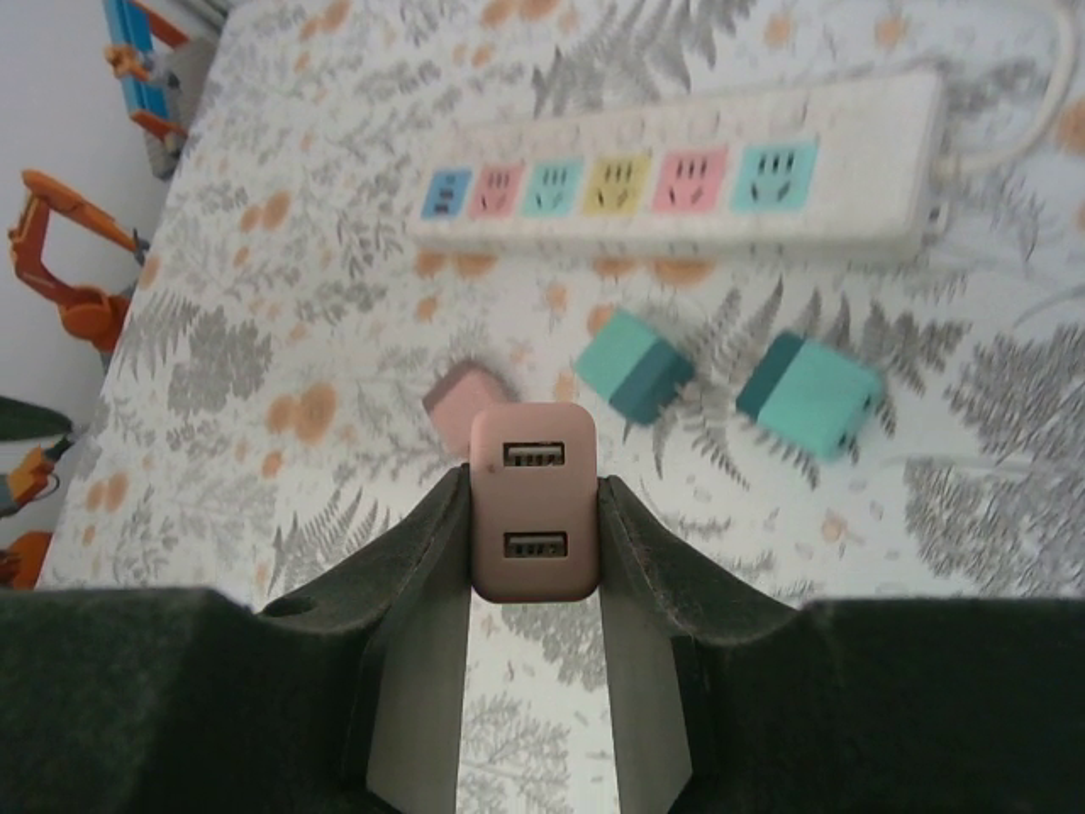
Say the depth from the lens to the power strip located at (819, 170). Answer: Approximately 11.4 inches.
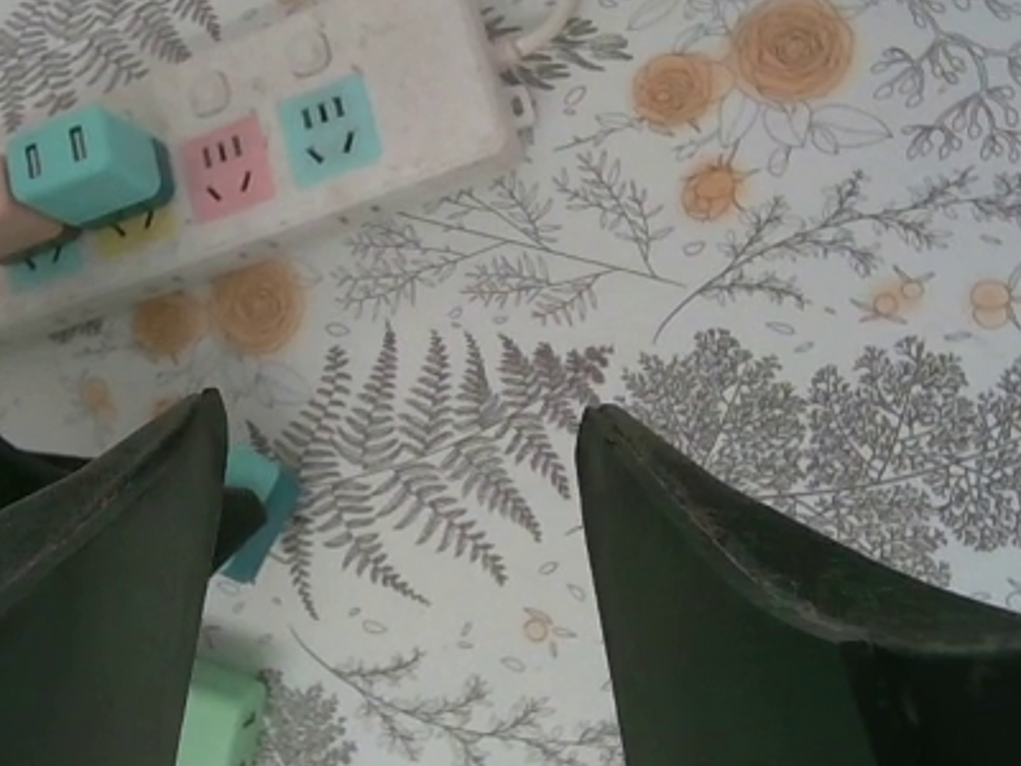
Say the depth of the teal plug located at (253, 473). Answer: Approximately 14.0 inches.
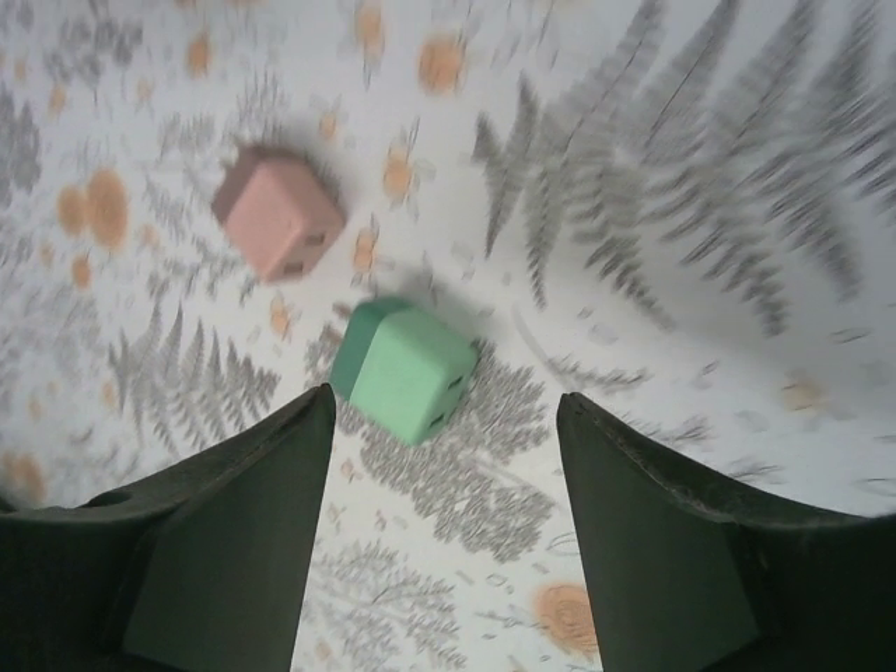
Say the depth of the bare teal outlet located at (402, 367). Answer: Approximately 7.8 inches.
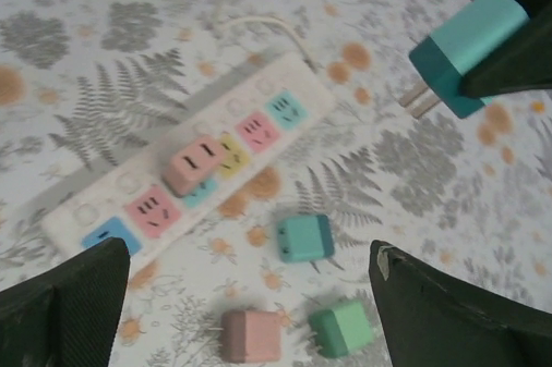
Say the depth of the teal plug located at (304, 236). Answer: Approximately 15.4 inches.
